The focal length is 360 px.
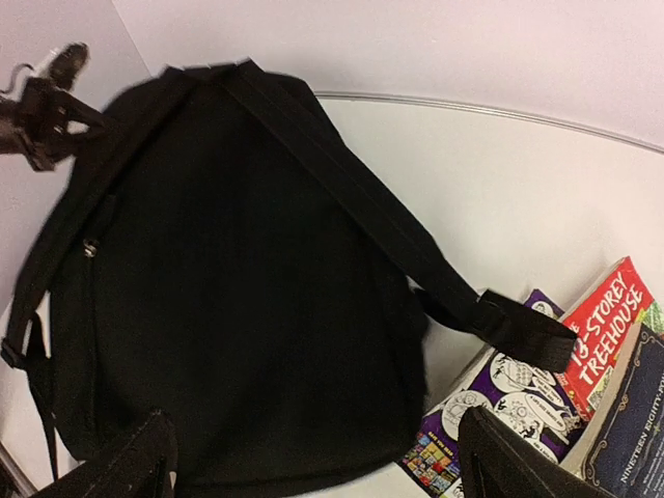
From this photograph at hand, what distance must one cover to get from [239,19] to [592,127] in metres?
0.619

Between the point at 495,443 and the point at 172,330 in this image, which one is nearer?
the point at 495,443

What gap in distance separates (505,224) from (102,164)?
1.384ft

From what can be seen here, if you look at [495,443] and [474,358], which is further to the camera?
[474,358]

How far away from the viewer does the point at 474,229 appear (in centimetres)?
36.6

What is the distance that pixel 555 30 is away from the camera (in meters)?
0.354

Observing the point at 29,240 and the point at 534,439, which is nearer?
the point at 534,439

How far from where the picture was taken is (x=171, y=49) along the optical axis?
0.622 meters

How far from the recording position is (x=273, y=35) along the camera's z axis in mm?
536

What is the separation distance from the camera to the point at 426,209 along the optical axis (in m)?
0.394

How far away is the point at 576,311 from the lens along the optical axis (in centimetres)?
24.0

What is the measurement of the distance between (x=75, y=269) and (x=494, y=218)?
0.426 m

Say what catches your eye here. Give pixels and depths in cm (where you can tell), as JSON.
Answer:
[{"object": "student bag", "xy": [239, 291]}, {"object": "purple comic", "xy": [508, 390], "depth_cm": 24.8}, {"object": "shoulder strap", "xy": [415, 259], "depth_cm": 24.5}]

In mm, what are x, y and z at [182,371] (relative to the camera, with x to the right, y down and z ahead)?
(-99, 85, 226)

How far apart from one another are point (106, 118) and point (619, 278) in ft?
1.728

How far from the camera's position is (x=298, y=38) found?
1.731 ft

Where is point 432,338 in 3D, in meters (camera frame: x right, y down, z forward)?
(0.099, 0.082, 0.312)

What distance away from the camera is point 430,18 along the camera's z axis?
1.388 ft
